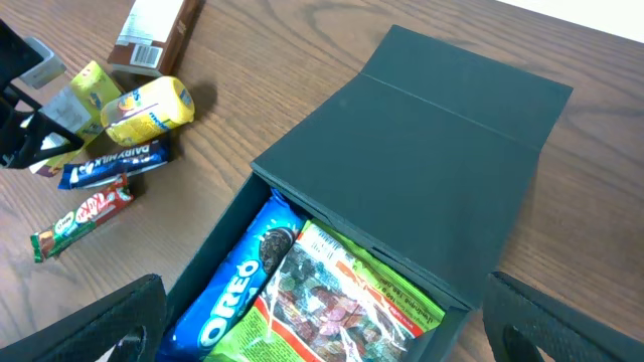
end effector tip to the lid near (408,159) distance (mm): 217
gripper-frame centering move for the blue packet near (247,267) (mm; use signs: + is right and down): -64, 119
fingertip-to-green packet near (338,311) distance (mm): 201
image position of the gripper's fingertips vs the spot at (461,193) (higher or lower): lower
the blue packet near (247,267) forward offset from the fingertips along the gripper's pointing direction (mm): 157
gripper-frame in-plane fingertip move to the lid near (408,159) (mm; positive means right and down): 78, 33
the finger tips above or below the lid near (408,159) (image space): below
